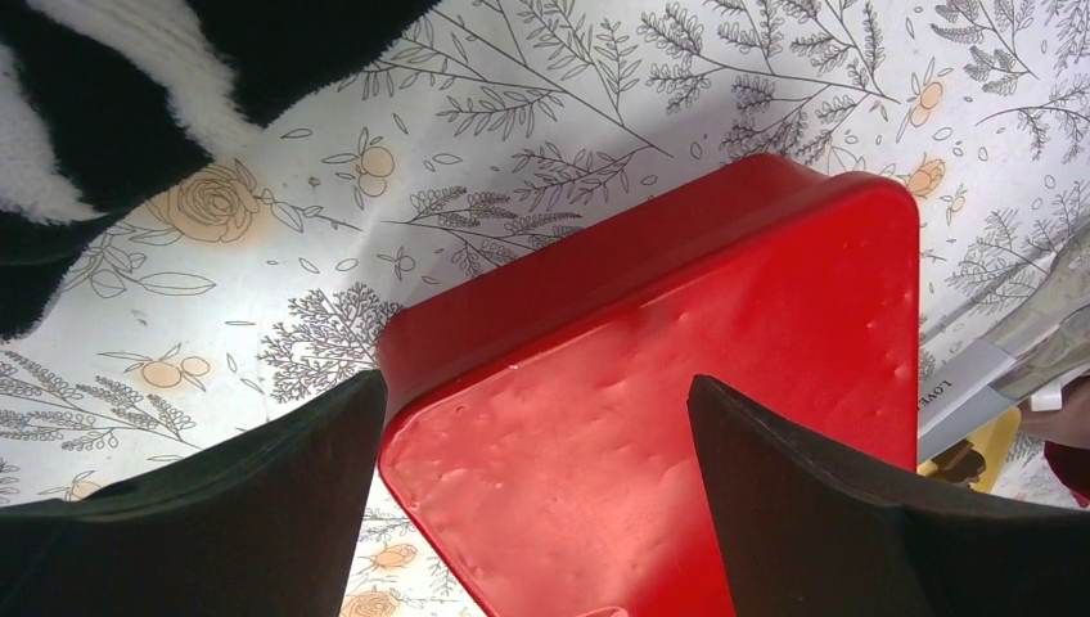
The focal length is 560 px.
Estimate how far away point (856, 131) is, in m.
0.22
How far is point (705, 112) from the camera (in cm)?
19.9
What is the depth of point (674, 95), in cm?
19.2
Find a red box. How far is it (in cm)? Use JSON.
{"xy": [743, 283], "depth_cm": 16.1}
